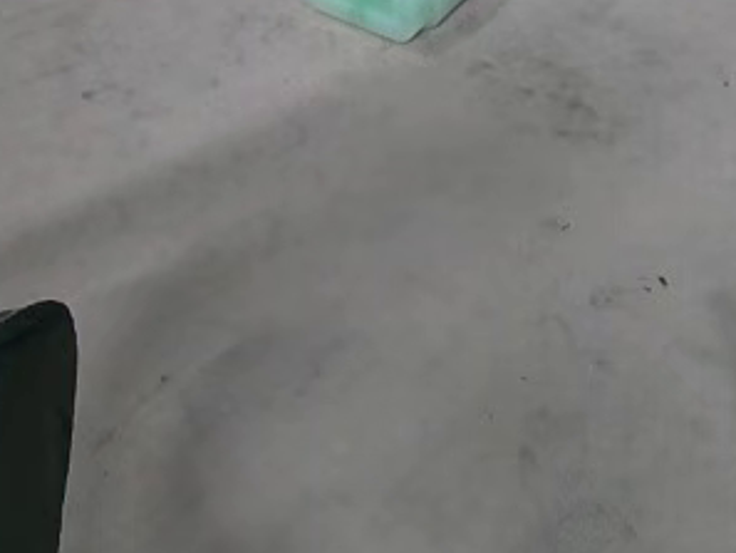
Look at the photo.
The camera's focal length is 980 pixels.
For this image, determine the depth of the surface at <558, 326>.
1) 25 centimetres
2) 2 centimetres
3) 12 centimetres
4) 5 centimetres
3
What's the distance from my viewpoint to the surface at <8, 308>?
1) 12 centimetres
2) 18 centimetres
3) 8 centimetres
1
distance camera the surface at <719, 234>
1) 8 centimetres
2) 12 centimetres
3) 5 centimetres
2
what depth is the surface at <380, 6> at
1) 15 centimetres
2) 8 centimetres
1
